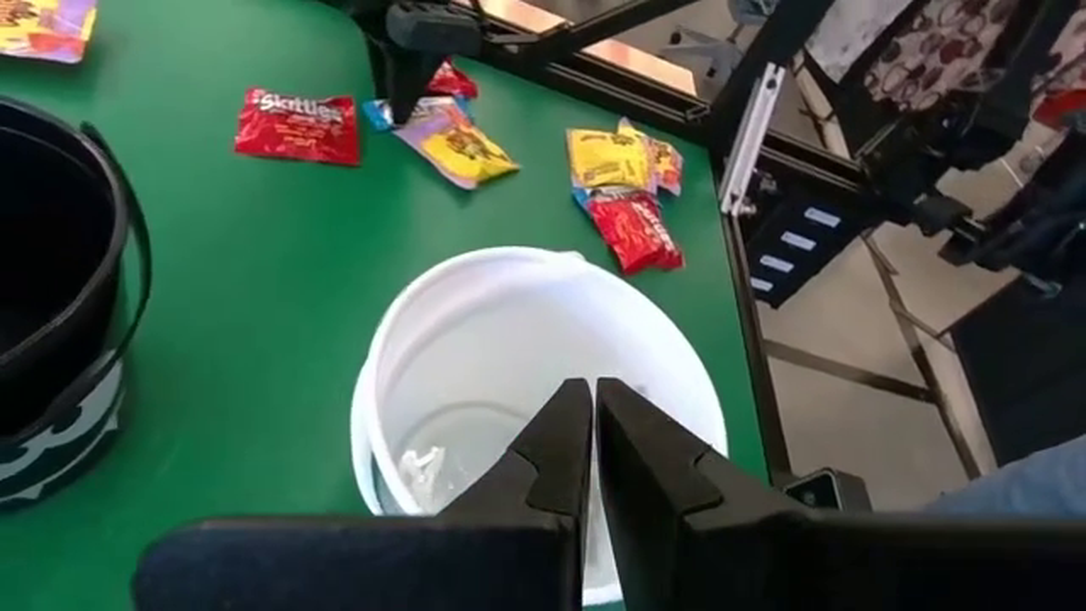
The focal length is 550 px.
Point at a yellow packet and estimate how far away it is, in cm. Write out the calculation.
Position in the image: (608, 158)
Endpoints: (570, 158), (647, 158)
Apparent span = 647 - 570 = 77 px
Actual span ≈ 7.0 cm
Depth = focal length * actual span / apparent span = 550 * 7.0 / 77 = 50.0 cm
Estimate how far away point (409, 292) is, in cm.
21.3
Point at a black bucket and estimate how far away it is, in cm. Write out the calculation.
Position in the image: (70, 206)
Endpoints: (75, 129), (75, 476)
Apparent span = 476 - 129 = 347 px
Actual span ≈ 14.1 cm
Depth = focal length * actual span / apparent span = 550 * 14.1 / 347 = 22.3 cm
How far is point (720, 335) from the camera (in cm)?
44.1
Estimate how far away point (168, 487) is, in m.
0.249
